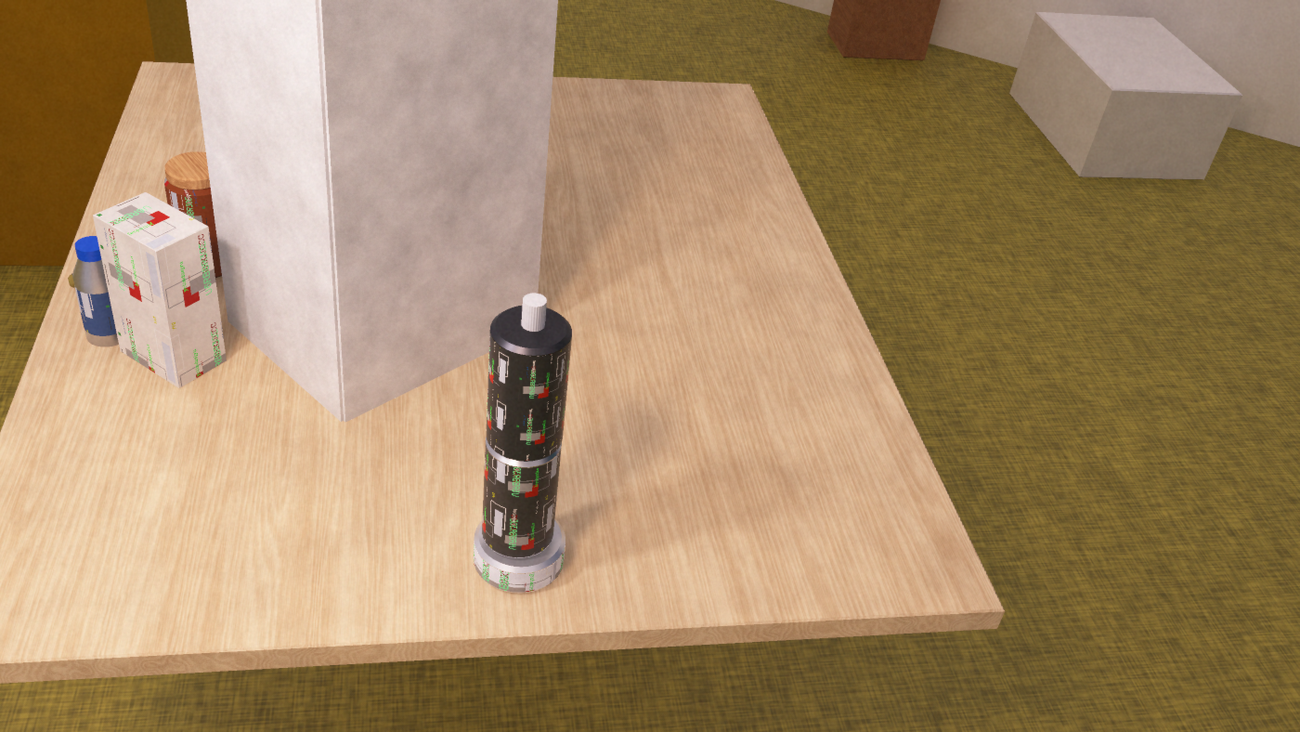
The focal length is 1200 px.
The can located at (x=527, y=385) is at a depth of 961 mm.
The camera is separated from the bottle located at (x=94, y=294) by 1266 mm.
The Euclidean distance from the cap located at (x=534, y=312) to the can located at (x=527, y=385) measures 60 mm.
The cap located at (x=534, y=312) is at a depth of 947 mm.
Comparing point (x=131, y=236) with point (x=1163, y=425), the object at greater depth is point (x=1163, y=425).
